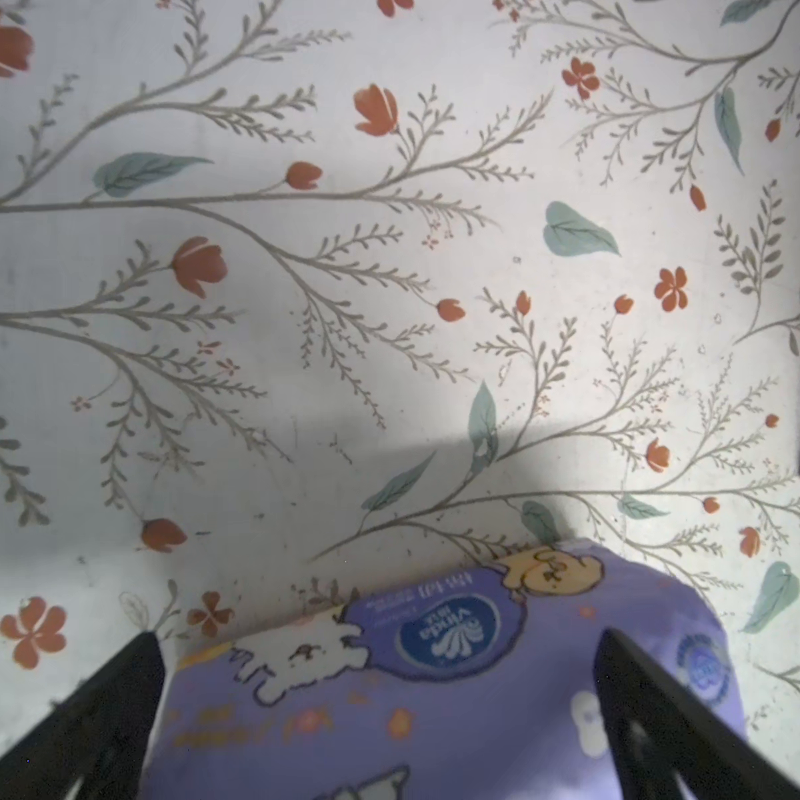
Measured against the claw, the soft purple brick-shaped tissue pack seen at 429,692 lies right.
